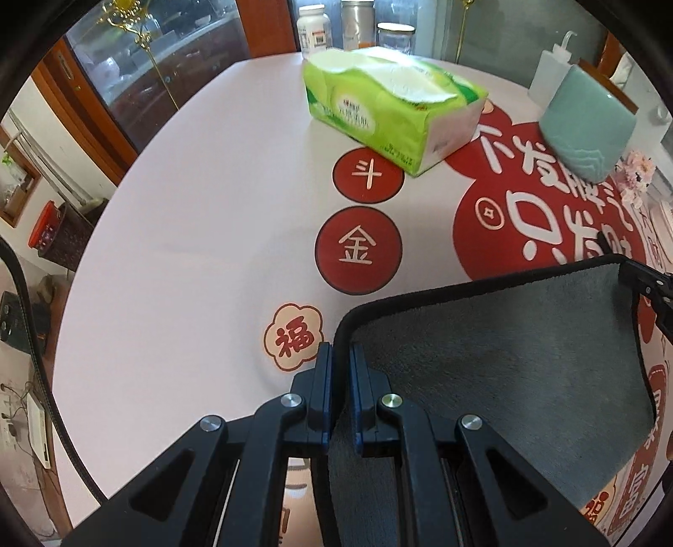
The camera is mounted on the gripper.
Operator: Does the green tissue pack at (391,110) appear deeper in the image than the towel at (496,358)?
Robot: yep
Operator: Estimate the real-world distance between the towel at (496,358) and the surface at (348,79). [millimetres] Roughly is fine. Leave out the unit.
Robot: 211
Operator: Which has more distance from the camera: the surface at (215,418) or the surface at (176,136)?
Robot: surface at (176,136)
